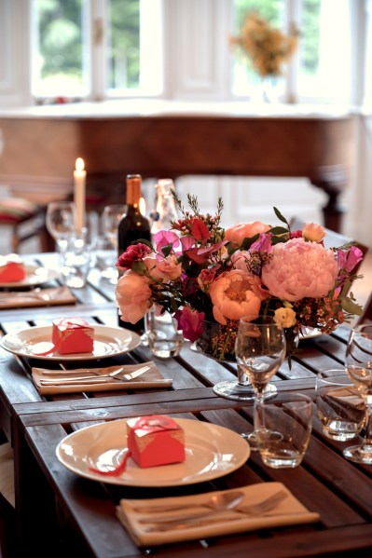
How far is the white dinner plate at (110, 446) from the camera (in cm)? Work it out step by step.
Endpoints: (55, 454), (250, 451)
True span: about 27.0 cm
Apparent span = sqrt((250 - 55)^2 + (454 - 451)^2) = 195 px
Focal length: about 1330 px
Depth = focal length * true span / apparent span = 1330 * 27.0 / 195 = 184.2 cm
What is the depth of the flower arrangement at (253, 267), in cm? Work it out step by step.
Endpoints: (118, 268), (360, 307)
True span: about 38.2 cm
Apparent span = sqrt((360 - 118)^2 + (307 - 268)^2) = 245 px
Depth = focal length * true span / apparent span = 1330 * 38.2 / 245 = 207.4 cm
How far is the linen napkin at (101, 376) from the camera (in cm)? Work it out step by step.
Endpoints: (35, 386), (170, 379)
True span: about 22.1 cm
Apparent span = sqrt((170 - 35)^2 + (386 - 379)^2) = 135 px
Depth = focal length * true span / apparent span = 1330 * 22.1 / 135 = 217.7 cm
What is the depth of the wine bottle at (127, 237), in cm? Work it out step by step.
Endpoints: (134, 174), (134, 331)
True span: about 31.3 cm
Apparent span = 331 - 174 = 157 px
Depth = focal length * true span / apparent span = 1330 * 31.3 / 157 = 265.2 cm
